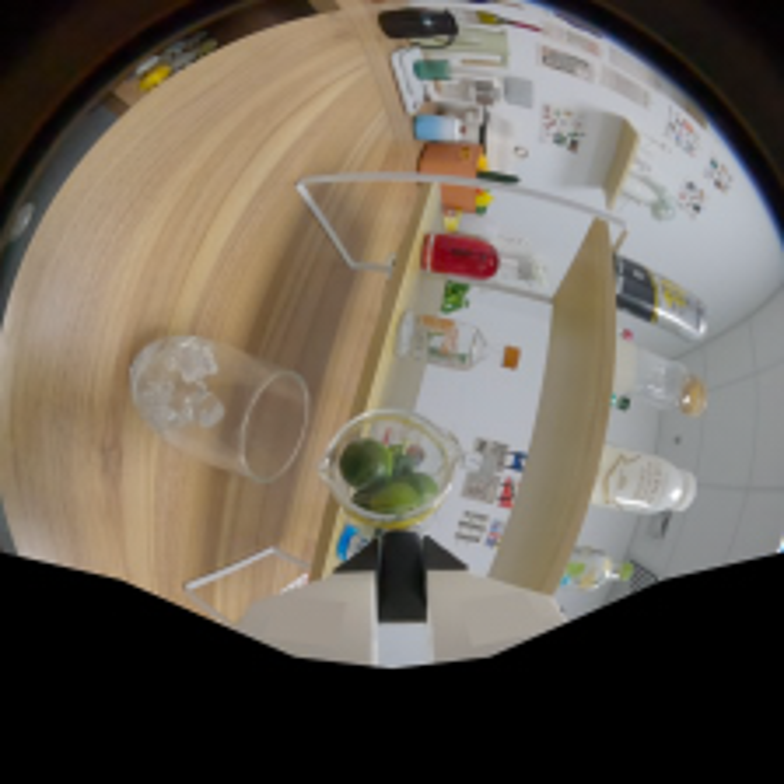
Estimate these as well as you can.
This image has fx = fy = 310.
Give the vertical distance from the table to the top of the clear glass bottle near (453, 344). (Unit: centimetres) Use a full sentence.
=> Measured up from the table, the highest point of the clear glass bottle near (453, 344) is at 23.6 centimeters.
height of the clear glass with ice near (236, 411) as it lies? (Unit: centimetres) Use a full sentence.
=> As it sits, the clear glass with ice near (236, 411) is 13.5 centimeters tall.
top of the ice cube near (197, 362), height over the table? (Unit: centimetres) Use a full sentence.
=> Measured up from the table, the highest point of the ice cube near (197, 362) is at 10.1 centimeters.
